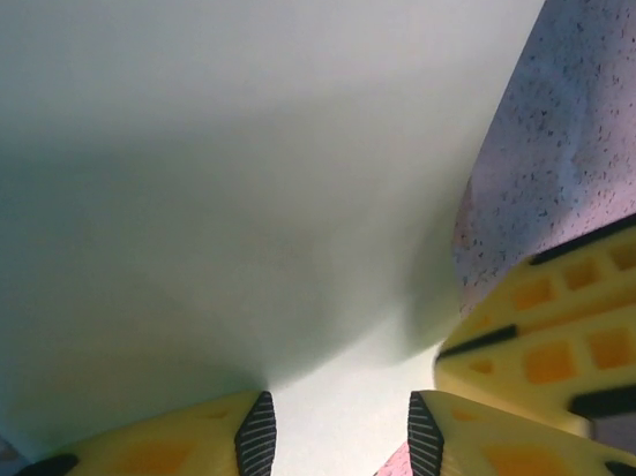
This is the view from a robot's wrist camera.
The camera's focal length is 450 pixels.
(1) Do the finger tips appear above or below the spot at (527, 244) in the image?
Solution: below
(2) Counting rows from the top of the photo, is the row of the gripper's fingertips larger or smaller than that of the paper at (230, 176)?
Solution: larger
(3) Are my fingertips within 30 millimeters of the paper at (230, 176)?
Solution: no
